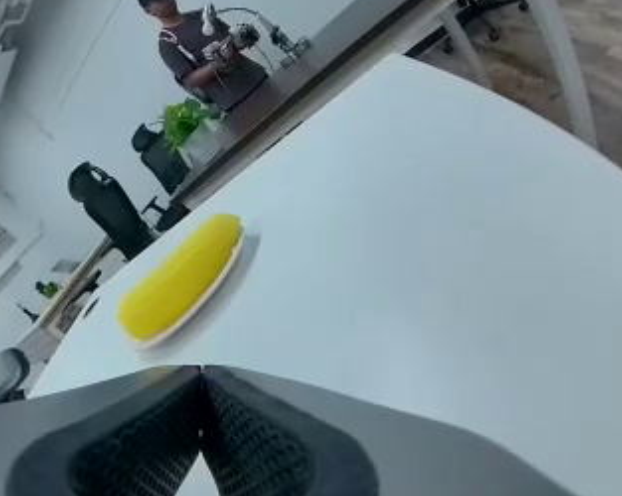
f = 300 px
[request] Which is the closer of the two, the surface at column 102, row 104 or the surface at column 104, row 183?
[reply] The surface at column 104, row 183
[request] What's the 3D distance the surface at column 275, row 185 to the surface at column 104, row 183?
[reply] 1.42 m
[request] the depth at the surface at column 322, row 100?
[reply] 0.74 m
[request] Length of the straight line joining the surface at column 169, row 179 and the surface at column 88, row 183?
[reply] 1.41 m
